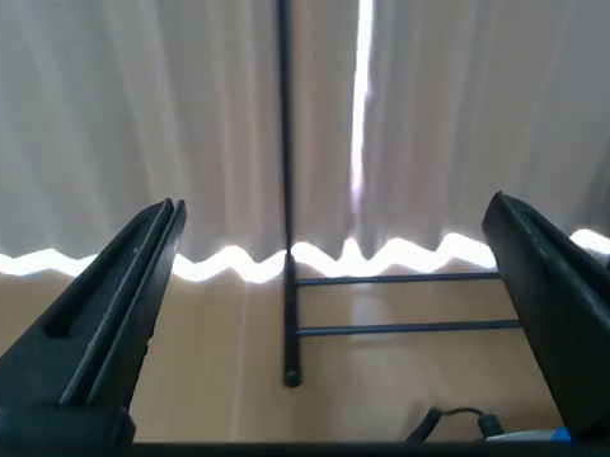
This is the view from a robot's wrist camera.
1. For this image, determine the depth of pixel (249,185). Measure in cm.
102.1 cm
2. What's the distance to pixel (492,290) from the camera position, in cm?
106.6 cm
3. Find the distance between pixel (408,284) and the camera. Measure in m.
1.086 m
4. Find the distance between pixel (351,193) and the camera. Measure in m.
1.027 m
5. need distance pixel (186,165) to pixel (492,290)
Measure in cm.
83.1 cm
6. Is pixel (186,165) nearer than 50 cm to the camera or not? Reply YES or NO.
NO
